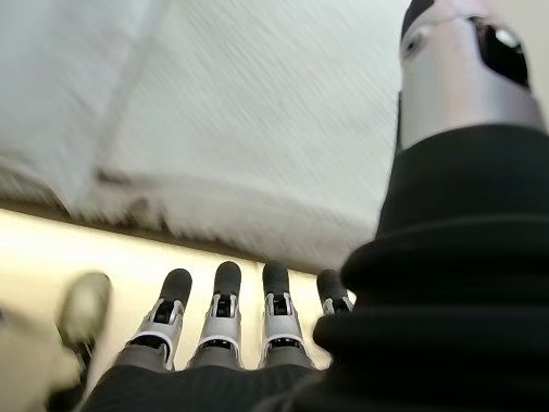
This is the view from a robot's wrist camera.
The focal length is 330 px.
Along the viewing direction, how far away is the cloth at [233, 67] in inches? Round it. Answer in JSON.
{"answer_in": 10}
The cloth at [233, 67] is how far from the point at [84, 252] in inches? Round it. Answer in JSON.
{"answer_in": 13}
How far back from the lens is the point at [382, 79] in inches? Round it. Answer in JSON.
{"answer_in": 12}
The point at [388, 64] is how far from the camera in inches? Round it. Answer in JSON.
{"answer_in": 12}
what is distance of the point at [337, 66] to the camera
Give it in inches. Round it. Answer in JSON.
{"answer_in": 12}
